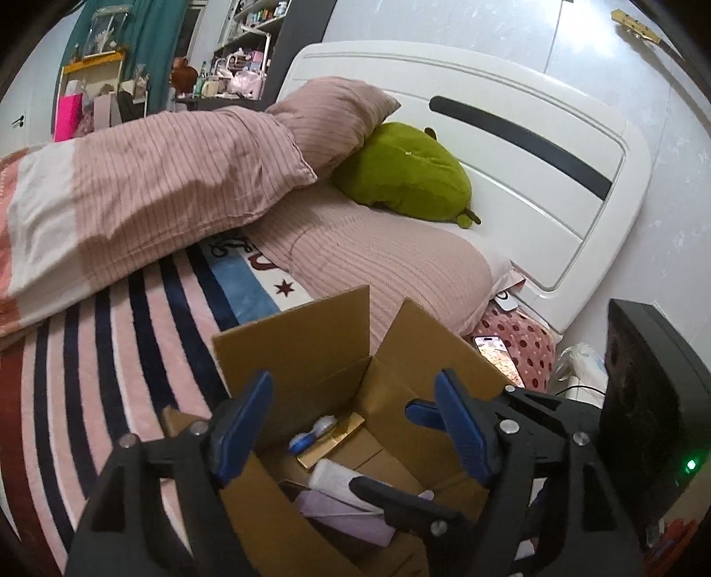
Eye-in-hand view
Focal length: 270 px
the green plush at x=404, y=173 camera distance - 52.5 centimetres
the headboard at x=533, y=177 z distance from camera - 48.6 centimetres
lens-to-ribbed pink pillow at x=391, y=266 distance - 41.2 centimetres
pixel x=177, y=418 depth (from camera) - 10.9 centimetres
